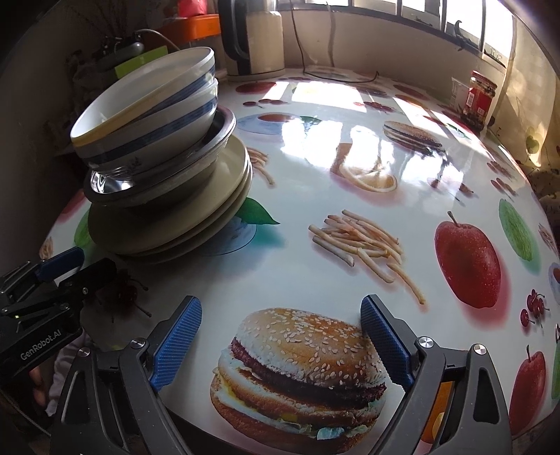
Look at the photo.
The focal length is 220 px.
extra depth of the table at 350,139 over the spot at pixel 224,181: 77mm.
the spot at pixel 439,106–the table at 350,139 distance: 374mm.
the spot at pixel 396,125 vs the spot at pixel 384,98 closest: The spot at pixel 396,125.
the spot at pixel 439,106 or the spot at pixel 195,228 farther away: The spot at pixel 439,106.
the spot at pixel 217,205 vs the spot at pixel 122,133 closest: The spot at pixel 122,133.
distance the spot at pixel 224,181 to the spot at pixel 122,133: 75mm.
